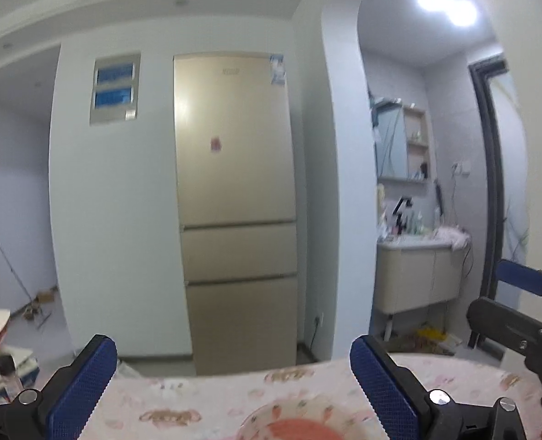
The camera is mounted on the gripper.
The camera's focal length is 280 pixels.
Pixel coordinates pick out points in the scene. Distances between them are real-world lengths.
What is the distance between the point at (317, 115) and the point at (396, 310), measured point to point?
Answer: ~1.3 m
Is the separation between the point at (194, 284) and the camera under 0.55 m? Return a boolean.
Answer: false
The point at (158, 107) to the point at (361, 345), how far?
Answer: ~1.8 m
